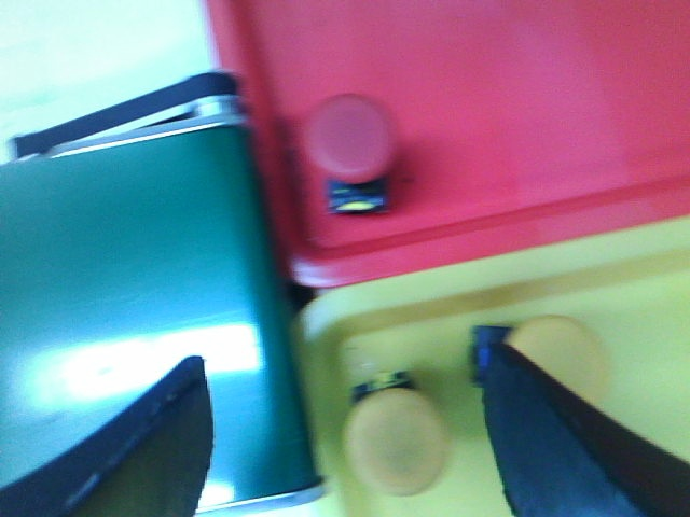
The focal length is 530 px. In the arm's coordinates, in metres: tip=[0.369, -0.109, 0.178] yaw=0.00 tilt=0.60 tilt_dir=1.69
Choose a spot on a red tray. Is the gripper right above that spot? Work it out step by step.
Red tray: pixel (542, 112)
Spot straight below the gripper: (375, 382)
Error right in the picture ≈ 0.102 m
Error up in the picture ≈ 0.146 m
Picture right, in the arm's axes = (cos(yaw), sin(yaw)) = (cos(0.00), sin(0.00)) = (1.000, 0.000)
Picture up, in the arm's axes = (-sin(yaw), cos(yaw)) = (0.000, 1.000)
Move = error right * picture right + error up * picture up = 0.102 * (1.000, 0.000) + 0.146 * (0.000, 1.000) = (0.102, 0.146) m
New position = tip + move = (0.369, -0.109) + (0.102, 0.146) = (0.471, 0.037) m
Length of the move = sqrt(0.102^2 + 0.146^2) = 0.178 m
Lined up (within 0.02 m)? 0.178 >= 0.02, so no
